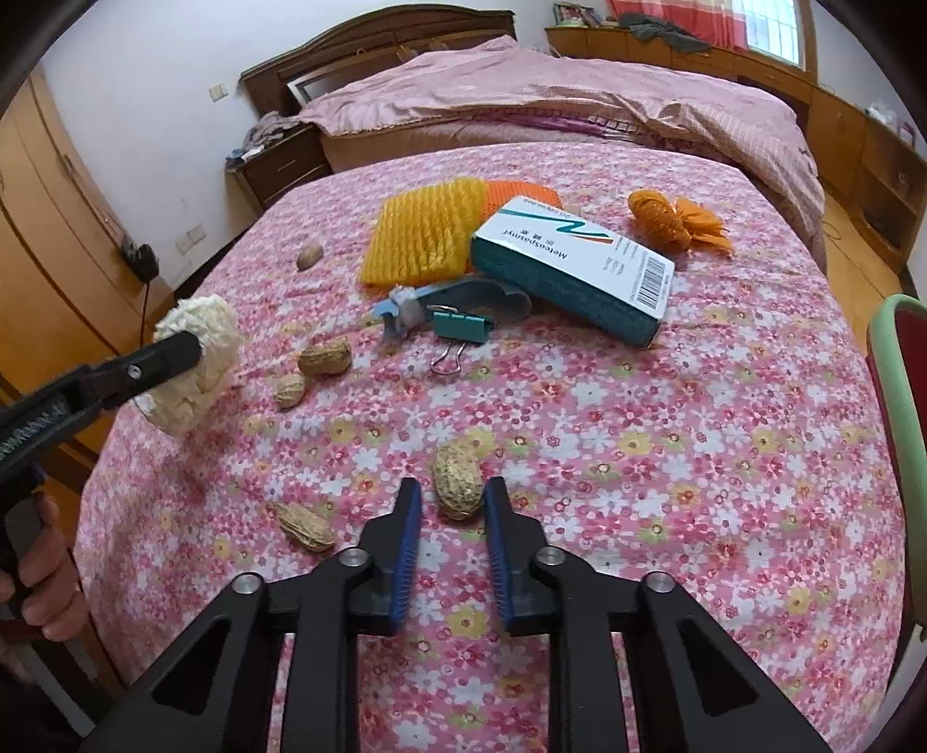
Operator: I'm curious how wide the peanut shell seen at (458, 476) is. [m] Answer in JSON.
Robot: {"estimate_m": 0.016}
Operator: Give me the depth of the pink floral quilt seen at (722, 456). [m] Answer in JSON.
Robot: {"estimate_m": 0.107}
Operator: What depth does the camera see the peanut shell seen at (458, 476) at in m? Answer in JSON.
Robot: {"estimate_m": 0.119}
